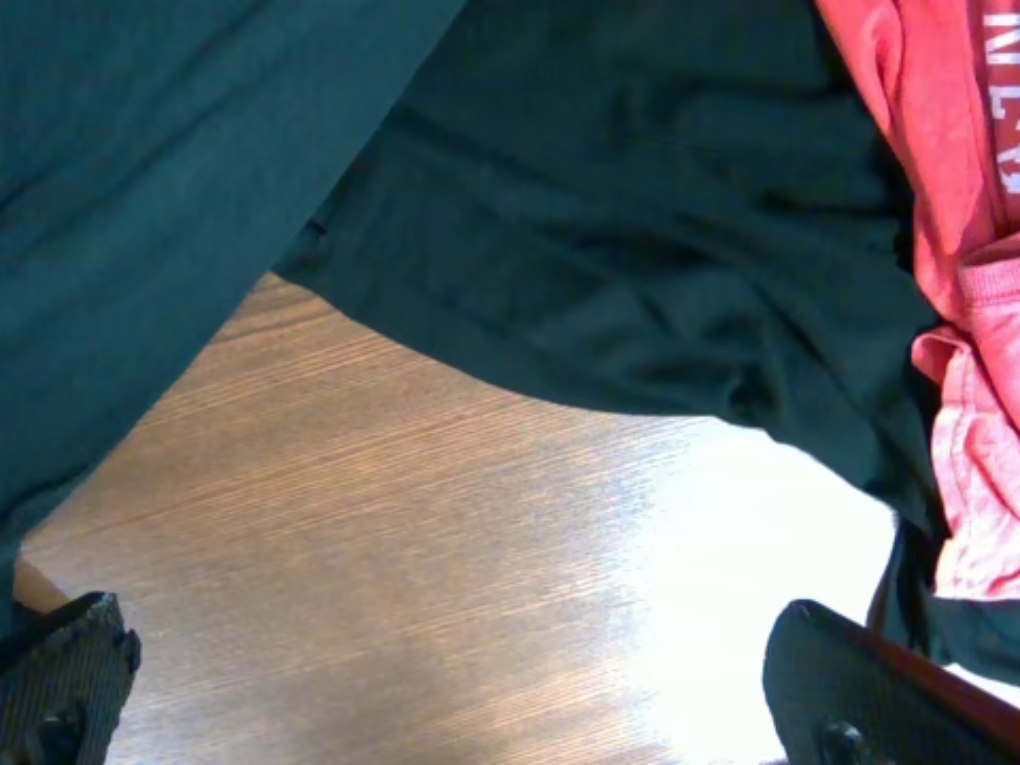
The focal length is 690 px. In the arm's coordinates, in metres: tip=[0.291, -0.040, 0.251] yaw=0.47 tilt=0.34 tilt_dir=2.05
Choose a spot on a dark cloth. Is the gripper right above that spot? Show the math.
Dark cloth: pixel (58, 160)
Spot straight below the gripper: (451, 402)
Offset right in the image ≈ -0.198 m
Offset up in the image ≈ 0.121 m
Image right, in the arm's axes = (cos(yaw), sin(yaw)) = (cos(0.47), sin(0.47)) = (0.892, 0.453)
Image up, in the arm's axes = (-sin(yaw), cos(yaw)) = (-0.453, 0.892)
Move = offset right * image right + offset up * image up = -0.198 * (0.892, 0.453) + 0.121 * (-0.453, 0.892) = (-0.231, 0.018) m
Target = tip + move = (0.291, -0.040) + (-0.231, 0.018) = (0.060, -0.022) m
Distance to move = sqrt((-0.231)^2 + 0.018^2) = 0.232 m
Lined up (within 0.02 m)? 0.232 >= 0.02, so no
